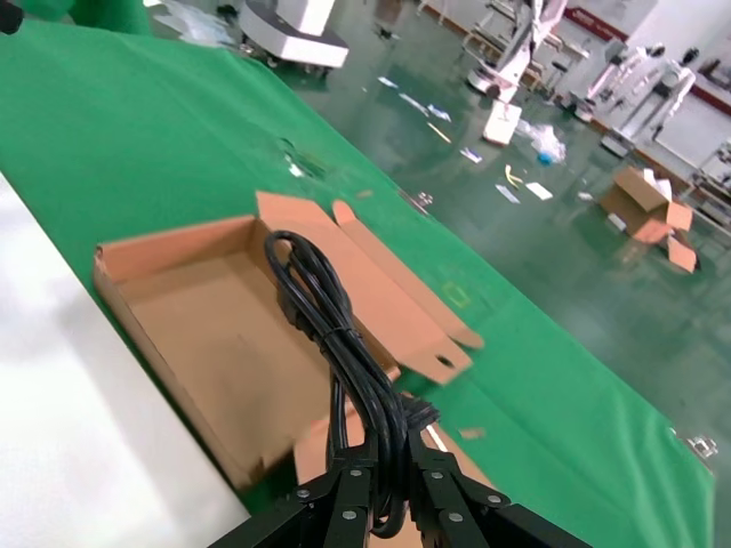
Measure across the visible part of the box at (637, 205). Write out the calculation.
Physical size: about 60.5 cm
Endpoints: (612, 187), (671, 230)
Apparent size = sqrt((671 - 612)^2 + (230 - 187)^2) = 73 px
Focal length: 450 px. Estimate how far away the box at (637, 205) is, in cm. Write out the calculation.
Distance from the camera = focal length * physical size / apparent size = 450 * 60.5 / 73 = 372.9 cm
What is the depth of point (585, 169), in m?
4.937
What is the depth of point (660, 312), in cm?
327.1
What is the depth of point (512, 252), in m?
2.791
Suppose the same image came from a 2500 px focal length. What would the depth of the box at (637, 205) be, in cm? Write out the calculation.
Distance from the camera = focal length * physical size / apparent size = 2500 * 60.5 / 73 = 2071.9 cm
